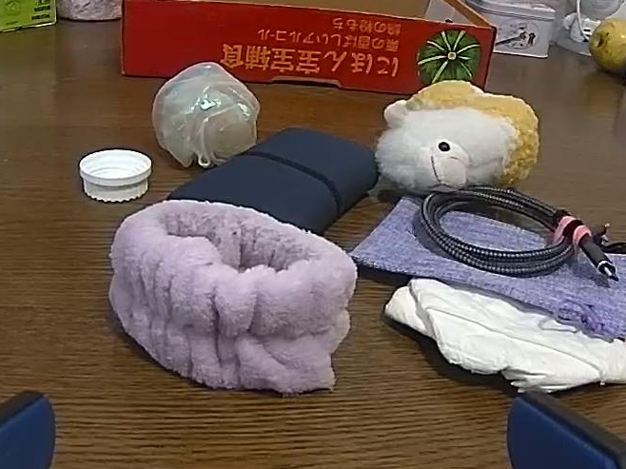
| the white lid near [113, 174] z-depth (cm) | 39.5 |
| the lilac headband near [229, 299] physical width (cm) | 9.0 |
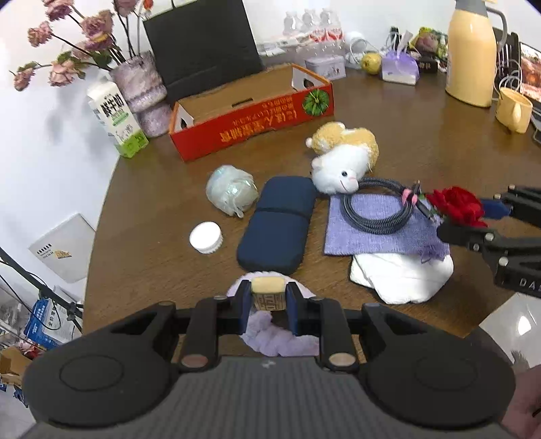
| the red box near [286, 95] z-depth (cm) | 43.1 |
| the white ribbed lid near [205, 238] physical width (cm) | 4.1 |
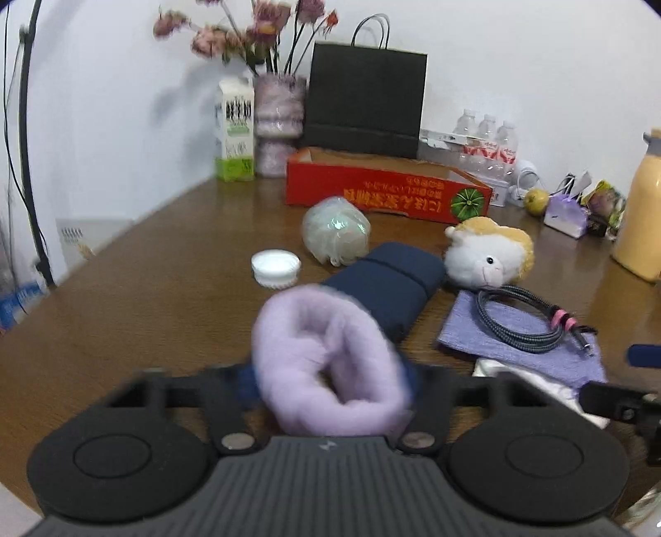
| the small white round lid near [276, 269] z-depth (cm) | 25.7 |
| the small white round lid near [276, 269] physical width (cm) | 4.0 |
